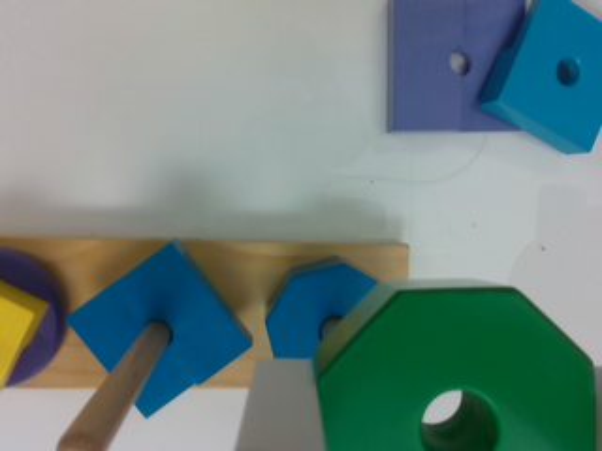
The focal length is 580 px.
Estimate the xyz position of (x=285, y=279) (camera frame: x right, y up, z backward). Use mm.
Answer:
(-10, -31, -323)

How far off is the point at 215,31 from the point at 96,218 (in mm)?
131

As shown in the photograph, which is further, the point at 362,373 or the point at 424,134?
the point at 424,134

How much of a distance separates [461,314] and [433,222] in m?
0.249

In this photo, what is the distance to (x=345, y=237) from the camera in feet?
1.158

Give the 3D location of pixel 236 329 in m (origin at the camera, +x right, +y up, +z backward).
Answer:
(-0.034, -0.054, -0.297)

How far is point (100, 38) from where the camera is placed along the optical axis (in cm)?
33.6

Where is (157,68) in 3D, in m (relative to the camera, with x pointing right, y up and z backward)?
(-0.085, 0.091, -0.338)

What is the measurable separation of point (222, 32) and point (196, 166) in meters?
0.079

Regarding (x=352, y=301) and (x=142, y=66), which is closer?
(x=352, y=301)

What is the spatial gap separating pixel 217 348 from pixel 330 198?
0.113m

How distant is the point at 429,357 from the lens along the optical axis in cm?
11.2

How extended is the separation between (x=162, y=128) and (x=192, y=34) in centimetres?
5.7

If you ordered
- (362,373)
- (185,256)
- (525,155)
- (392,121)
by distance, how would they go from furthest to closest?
(525,155)
(392,121)
(185,256)
(362,373)

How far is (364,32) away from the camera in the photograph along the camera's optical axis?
343 millimetres

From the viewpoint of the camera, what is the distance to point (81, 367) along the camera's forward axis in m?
0.331

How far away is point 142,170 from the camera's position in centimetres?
34.3

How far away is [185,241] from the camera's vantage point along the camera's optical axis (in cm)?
32.9

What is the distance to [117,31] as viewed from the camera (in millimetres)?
336

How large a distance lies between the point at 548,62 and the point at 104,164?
259mm

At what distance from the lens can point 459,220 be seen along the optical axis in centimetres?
35.5

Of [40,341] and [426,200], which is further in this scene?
[426,200]

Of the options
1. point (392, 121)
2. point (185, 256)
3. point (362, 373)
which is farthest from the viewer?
point (392, 121)
